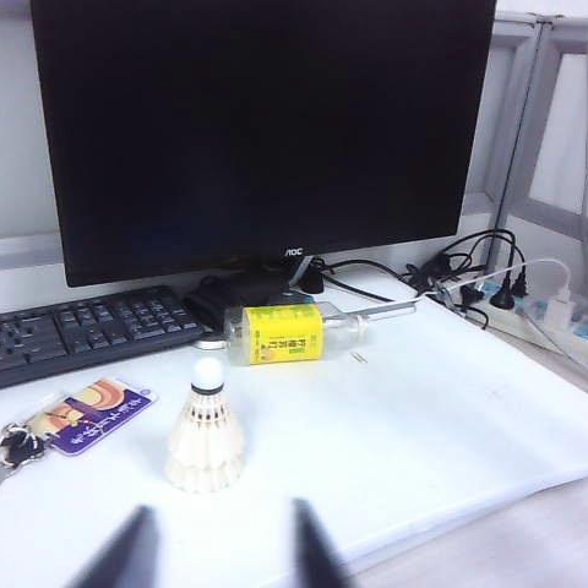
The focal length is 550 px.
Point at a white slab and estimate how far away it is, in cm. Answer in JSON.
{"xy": [409, 441], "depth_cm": 52.6}
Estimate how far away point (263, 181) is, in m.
0.648
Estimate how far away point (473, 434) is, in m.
0.543
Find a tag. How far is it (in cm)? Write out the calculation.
Pixel: (287, 333)
Edges: (251, 335), (323, 330)
Span in pixels = √((323 − 251)² + (335 − 330)²) = 72 px
Actual span ≈ 8.1 cm
Depth = focal length × actual span ÷ span in pixels = 550 × 8.1 ÷ 72 = 61.9 cm
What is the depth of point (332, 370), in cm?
63.0
